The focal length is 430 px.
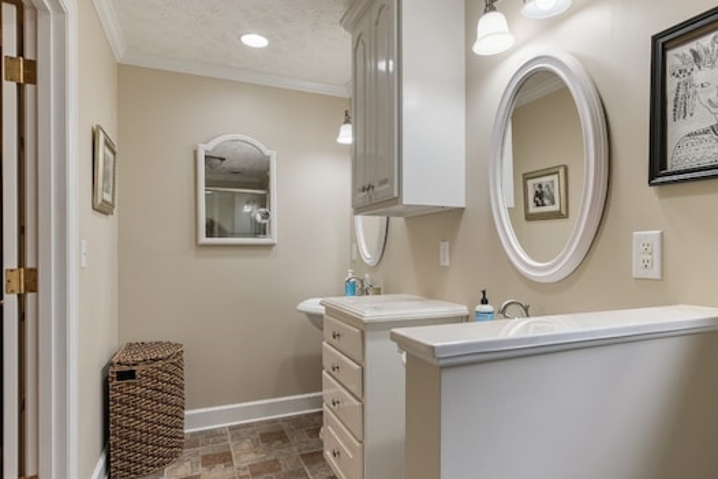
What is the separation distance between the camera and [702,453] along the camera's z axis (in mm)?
963

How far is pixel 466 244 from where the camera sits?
78.7 inches

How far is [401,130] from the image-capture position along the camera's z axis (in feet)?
6.24

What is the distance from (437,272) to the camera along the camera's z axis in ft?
7.30

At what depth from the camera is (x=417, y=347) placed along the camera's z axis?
78cm

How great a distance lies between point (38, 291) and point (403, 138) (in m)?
1.52

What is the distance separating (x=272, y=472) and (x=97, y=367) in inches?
41.7

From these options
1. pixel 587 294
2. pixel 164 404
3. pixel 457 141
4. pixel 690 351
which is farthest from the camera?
pixel 164 404

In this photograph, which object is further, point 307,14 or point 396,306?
point 307,14

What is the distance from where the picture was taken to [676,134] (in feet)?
3.66

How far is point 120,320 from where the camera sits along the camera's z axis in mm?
2863

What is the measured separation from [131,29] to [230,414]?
8.25 feet

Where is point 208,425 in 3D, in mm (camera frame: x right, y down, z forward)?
(-1037, 1291, 3003)

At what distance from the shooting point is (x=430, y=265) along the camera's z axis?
2.29 meters

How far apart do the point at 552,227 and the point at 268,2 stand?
1825 mm

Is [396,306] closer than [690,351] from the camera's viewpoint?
No

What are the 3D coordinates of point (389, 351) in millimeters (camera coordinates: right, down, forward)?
(132, 470, 1777)

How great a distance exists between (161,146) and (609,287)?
2797 millimetres

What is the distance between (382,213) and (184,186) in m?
1.51

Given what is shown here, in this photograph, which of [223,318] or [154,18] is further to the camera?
[223,318]

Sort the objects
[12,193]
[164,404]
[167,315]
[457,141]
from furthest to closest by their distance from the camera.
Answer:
[167,315] > [164,404] > [457,141] > [12,193]

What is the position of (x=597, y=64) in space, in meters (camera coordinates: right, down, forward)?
(0.77, -0.56, 1.36)

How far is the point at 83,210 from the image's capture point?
1.98m
